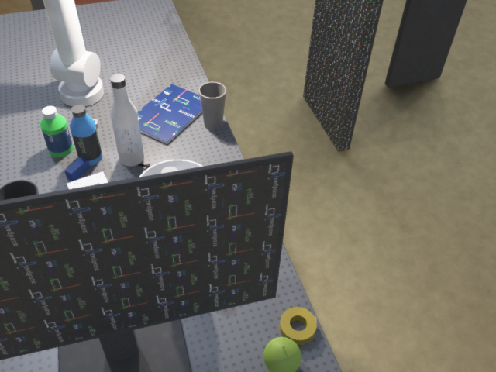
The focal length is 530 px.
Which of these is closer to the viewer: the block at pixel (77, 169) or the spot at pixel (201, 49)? the block at pixel (77, 169)
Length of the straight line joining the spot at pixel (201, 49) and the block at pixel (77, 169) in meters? 2.2m
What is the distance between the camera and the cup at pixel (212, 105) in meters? 1.3m
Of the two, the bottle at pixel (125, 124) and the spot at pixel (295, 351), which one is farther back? the bottle at pixel (125, 124)
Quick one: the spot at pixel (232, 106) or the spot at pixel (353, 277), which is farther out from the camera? the spot at pixel (232, 106)
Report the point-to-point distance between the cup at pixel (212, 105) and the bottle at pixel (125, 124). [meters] 0.2m
